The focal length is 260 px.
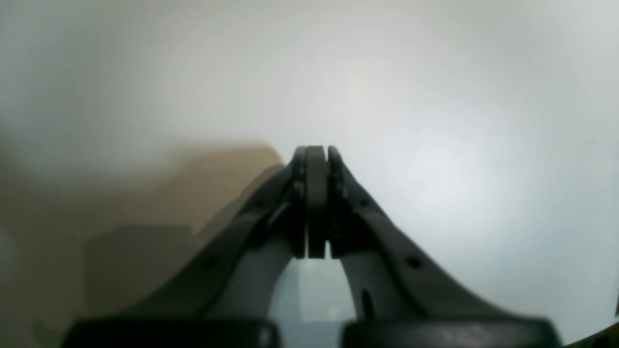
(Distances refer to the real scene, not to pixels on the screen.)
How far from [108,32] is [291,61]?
3.37 inches

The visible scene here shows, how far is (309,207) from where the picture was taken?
3.72 inches

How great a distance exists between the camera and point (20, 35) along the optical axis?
11.6cm

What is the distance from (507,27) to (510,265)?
0.450ft

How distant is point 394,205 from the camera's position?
0.463ft

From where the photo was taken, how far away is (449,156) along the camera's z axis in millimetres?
144

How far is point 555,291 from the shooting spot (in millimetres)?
159

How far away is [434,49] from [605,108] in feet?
0.402

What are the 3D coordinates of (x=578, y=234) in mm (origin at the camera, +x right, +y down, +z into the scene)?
(163, 35, 159)

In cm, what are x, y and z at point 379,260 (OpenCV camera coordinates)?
(1.6, 2.1, 6.6)

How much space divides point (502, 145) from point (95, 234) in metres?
0.219

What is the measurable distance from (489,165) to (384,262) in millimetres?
121

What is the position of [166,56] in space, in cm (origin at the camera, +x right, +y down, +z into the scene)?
(-7.0, -5.7, 12.4)

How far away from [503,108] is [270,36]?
13.4 cm

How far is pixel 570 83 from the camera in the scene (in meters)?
0.156

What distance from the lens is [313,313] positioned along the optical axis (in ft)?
0.453

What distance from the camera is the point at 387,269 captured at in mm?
63

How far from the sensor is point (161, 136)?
0.125 meters
